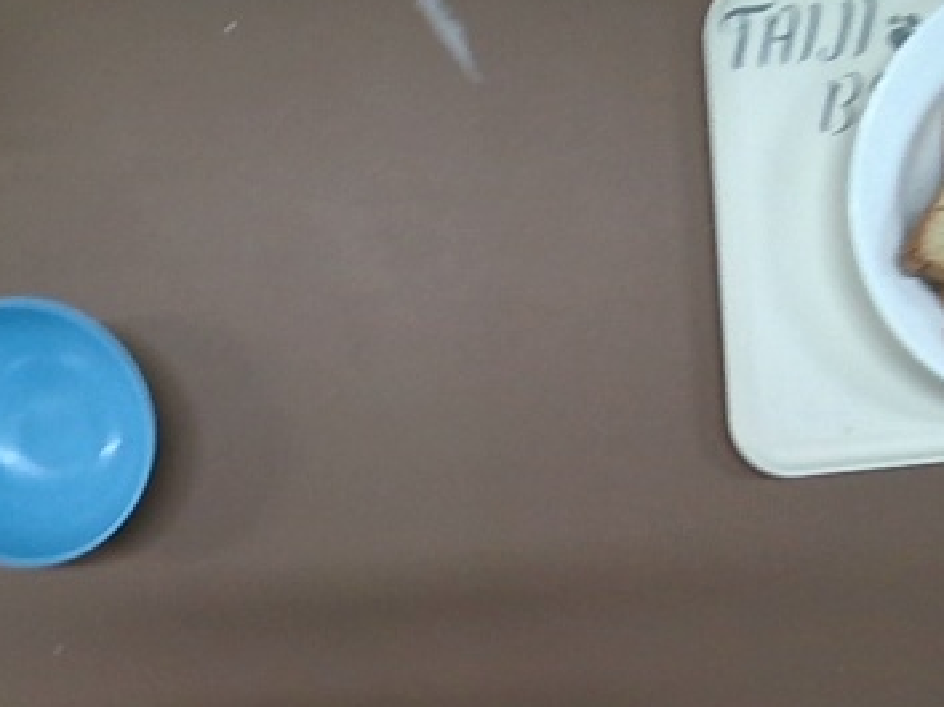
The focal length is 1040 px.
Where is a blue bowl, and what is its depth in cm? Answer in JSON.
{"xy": [20, 417], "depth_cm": 56.5}
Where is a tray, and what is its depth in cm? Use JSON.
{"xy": [828, 393], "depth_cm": 56.0}
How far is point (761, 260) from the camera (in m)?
0.556
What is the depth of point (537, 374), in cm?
56.5
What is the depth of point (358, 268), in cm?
56.2
